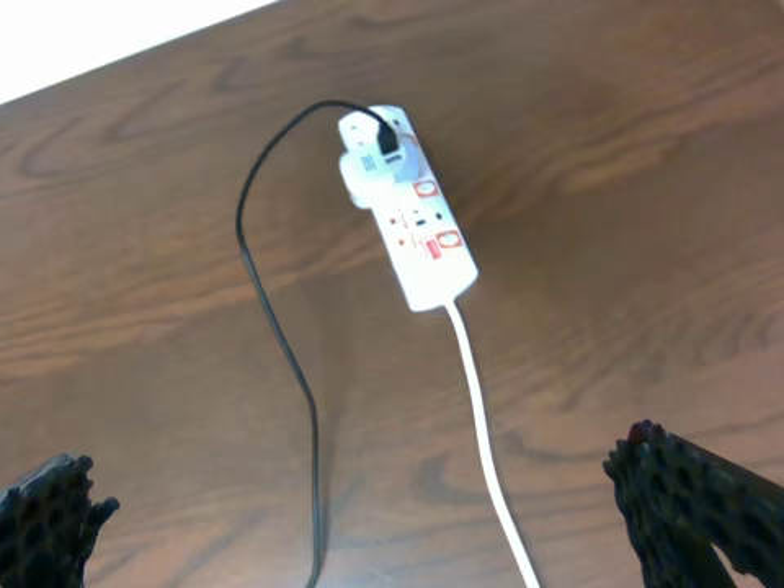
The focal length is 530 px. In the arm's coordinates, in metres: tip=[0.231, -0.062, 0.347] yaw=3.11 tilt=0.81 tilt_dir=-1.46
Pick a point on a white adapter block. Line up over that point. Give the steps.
White adapter block: at (392, 182)
Where the gripper would land: (400, 497)
Error right in the image: about 0.003 m
Error up in the image: about 0.257 m
Image right, in the arm's axes = (cos(yaw), sin(yaw)) = (cos(3.11), sin(3.11)) = (-1.000, 0.032)
Image up, in the arm's axes = (-sin(yaw), cos(yaw)) = (-0.032, -1.000)
Move = error right * image right + error up * image up = 0.003 * (-1.000, 0.032) + 0.257 * (-0.032, -1.000) = (-0.011, -0.257) m
New position = tip + move = (0.231, -0.062) + (-0.011, -0.257) = (0.220, -0.319) m
Distance to move = sqrt((-0.011)^2 + (-0.257)^2) = 0.257 m
Lined up before moving (within 0.02 m)? 0.257 >= 0.02, so no
